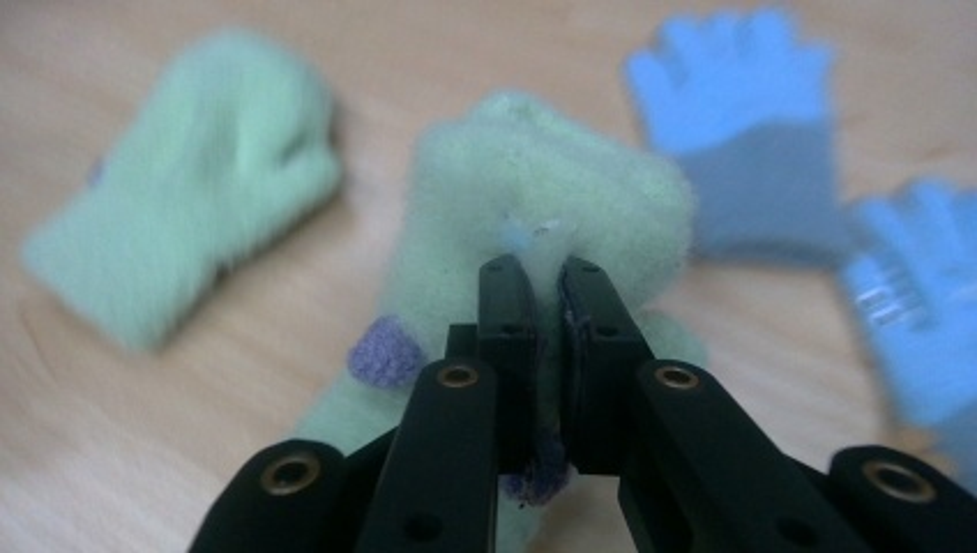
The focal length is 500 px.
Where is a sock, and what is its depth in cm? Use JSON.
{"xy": [217, 167], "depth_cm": 16.7}
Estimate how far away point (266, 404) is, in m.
0.153
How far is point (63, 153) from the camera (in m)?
0.192
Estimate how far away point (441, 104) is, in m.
0.207
